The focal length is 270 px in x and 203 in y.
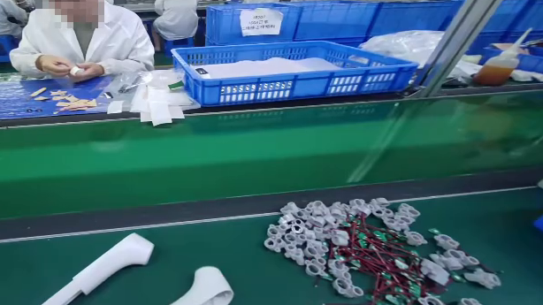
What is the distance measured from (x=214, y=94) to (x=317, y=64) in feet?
1.788

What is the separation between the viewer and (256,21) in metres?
1.575

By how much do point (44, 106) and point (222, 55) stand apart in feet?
2.085

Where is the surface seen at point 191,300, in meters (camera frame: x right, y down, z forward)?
(-0.079, 0.185, 0.291)

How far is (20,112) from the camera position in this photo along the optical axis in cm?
50.2

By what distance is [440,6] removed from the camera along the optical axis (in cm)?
205.6

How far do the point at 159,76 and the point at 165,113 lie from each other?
9.73 inches

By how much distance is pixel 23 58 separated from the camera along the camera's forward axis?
0.649 meters

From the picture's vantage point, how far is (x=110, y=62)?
2.443 ft

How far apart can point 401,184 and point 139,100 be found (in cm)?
55.7

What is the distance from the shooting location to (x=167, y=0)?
234.1 cm

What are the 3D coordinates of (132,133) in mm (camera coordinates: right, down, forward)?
(-303, -49, 566)

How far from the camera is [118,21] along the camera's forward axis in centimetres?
73.1

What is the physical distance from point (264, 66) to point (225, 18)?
93.7 centimetres

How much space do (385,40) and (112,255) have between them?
103.7 cm

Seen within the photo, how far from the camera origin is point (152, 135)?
1.904 feet

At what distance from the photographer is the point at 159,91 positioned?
0.686 meters

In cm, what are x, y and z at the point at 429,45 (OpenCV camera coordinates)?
(45.2, -43.8, 98.4)
